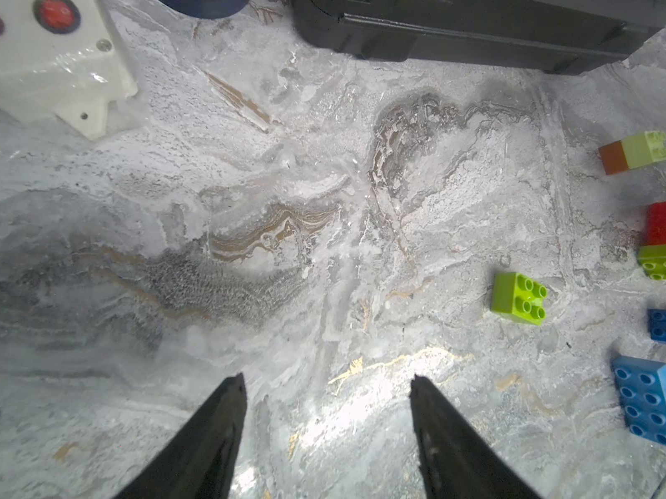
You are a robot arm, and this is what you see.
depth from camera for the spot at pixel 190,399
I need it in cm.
15.0 cm

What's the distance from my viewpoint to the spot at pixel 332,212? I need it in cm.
19.0 cm

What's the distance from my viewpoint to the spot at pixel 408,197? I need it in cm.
21.4 cm

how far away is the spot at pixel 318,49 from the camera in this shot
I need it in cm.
20.0 cm

